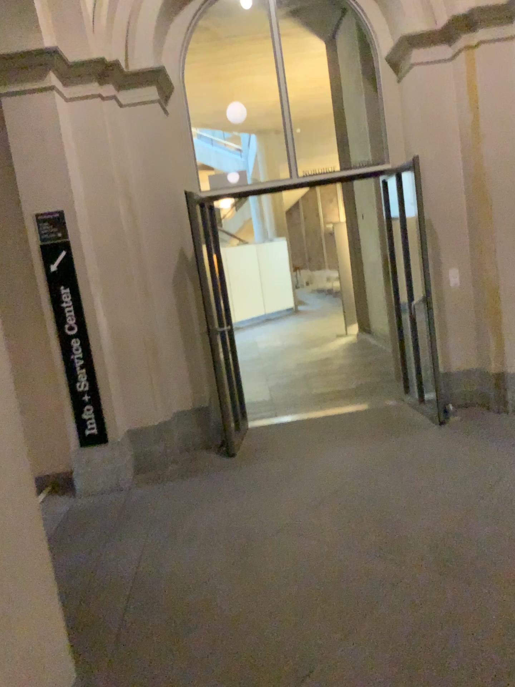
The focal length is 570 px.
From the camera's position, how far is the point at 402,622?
7.84 feet

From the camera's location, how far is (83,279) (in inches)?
161

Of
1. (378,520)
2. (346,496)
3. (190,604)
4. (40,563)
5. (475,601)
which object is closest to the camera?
(40,563)

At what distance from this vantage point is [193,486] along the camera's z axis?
13.9 feet

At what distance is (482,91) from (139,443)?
3.88m

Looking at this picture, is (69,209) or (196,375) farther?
(196,375)

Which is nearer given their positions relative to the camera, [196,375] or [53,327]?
[53,327]

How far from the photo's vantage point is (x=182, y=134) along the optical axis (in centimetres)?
495

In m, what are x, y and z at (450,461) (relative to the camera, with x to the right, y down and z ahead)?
(1.37, 0.88, 4.05)

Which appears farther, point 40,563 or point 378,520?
point 378,520

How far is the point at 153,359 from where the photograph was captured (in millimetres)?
4590

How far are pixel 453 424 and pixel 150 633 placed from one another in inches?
125

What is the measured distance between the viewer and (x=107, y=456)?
4.27 meters

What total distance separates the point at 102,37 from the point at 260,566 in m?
3.85

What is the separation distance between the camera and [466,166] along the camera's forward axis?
15.3 feet

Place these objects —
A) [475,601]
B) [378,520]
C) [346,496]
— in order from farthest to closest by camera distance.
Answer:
[346,496] → [378,520] → [475,601]

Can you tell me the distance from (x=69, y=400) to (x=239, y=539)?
175 cm

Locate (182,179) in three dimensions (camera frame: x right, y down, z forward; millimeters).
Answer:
(-634, -1341, 4938)

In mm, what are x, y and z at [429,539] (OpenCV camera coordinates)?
(913, 1074, 3035)

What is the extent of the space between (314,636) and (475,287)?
3.28m

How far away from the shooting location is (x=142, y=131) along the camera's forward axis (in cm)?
458

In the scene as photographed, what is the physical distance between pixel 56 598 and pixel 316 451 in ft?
9.40

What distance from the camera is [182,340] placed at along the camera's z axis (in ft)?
15.9
